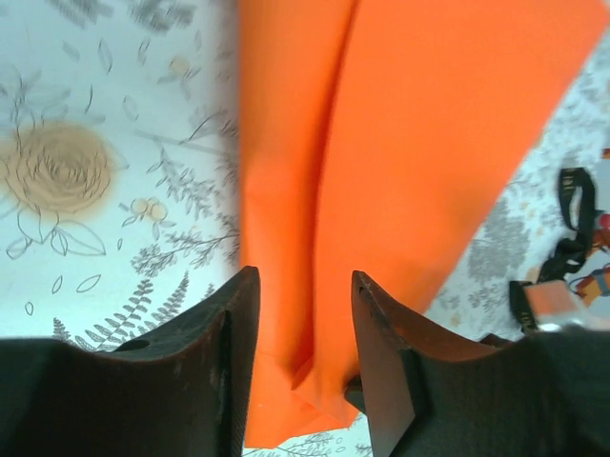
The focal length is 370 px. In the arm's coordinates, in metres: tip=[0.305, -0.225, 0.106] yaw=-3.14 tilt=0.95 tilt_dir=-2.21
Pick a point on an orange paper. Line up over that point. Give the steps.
Orange paper: at (411, 144)
Where the gripper would land: (205, 241)
Error right in the picture ≈ 0.129 m
Error up in the picture ≈ 0.059 m
Picture right, in the arm's axes = (cos(yaw), sin(yaw)) = (cos(-3.14), sin(-3.14)) = (-1.000, -0.002)
Picture up, in the arm's axes = (-sin(yaw), cos(yaw)) = (0.002, -1.000)
Move = error right × picture right + error up × picture up = 0.129 × (-1.000, -0.002) + 0.059 × (0.002, -1.000) = (-0.129, -0.059) m
Goal = tip + move = (0.305, -0.225) + (-0.129, -0.059) = (0.176, -0.284) m
Distance to move = √((-0.129)² + (-0.059)²) = 0.142 m
Lined up before the move (within 0.02 m)? 0.142 ≥ 0.02, so no
